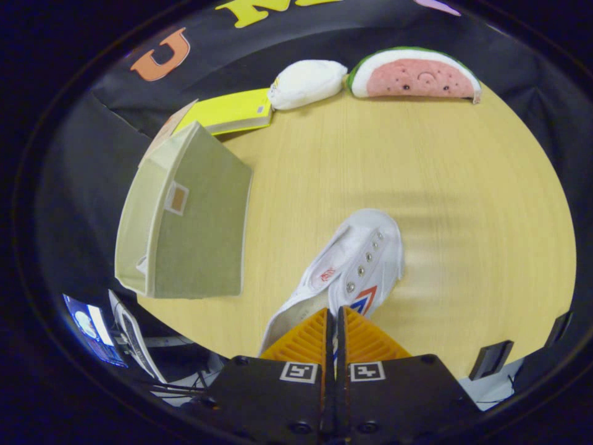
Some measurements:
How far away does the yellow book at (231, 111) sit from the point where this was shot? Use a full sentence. Looking through the camera, the yellow book at (231, 111) is about 40.7 cm away.
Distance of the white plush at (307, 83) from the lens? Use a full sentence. In camera coordinates, the white plush at (307, 83) has a depth of 31.8 cm.
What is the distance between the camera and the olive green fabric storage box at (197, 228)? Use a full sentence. In camera coordinates, the olive green fabric storage box at (197, 228) has a depth of 24.6 cm.
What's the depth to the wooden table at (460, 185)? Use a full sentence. The wooden table at (460, 185) appears at a camera distance of 21.1 cm.
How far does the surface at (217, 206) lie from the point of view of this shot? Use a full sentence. The surface at (217, 206) is at a depth of 28.5 cm.
